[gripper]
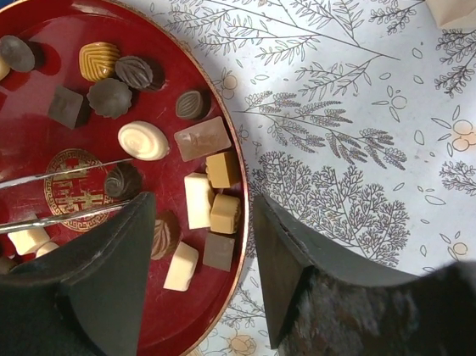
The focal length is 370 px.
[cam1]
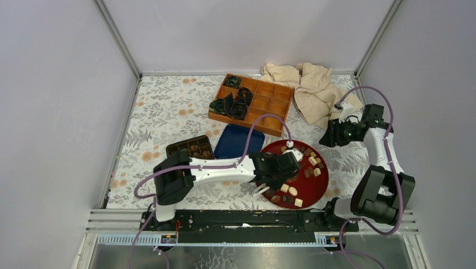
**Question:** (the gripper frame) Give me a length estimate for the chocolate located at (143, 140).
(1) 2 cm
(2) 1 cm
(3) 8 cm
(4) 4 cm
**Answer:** (4)

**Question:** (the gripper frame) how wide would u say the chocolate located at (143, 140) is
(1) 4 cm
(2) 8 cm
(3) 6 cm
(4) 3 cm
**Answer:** (4)

